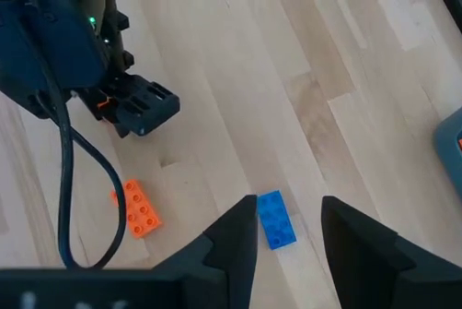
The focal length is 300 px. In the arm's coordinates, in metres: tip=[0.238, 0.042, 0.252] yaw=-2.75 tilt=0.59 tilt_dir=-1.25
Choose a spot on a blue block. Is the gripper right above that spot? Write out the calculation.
Blue block: at (272, 212)
Where the gripper would land: (257, 230)
Error right in the picture ≈ 0.019 m
Error up in the picture ≈ 0.022 m
Picture right, in the arm's axes = (cos(yaw), sin(yaw)) = (cos(-2.75), sin(-2.75)) = (-0.924, -0.382)
Picture up, in the arm's axes = (-sin(yaw), cos(yaw)) = (0.382, -0.924)
Move = error right × picture right + error up × picture up = 0.019 × (-0.924, -0.382) + 0.022 × (0.382, -0.924) = (-0.009, -0.028) m
Goal = tip + move = (0.238, 0.042) + (-0.009, -0.028) = (0.229, 0.014) m
Distance to move = √((-0.009)² + (-0.028)²) = 0.029 m
Lined up (within 0.02 m)? 0.029 ≥ 0.02, so no
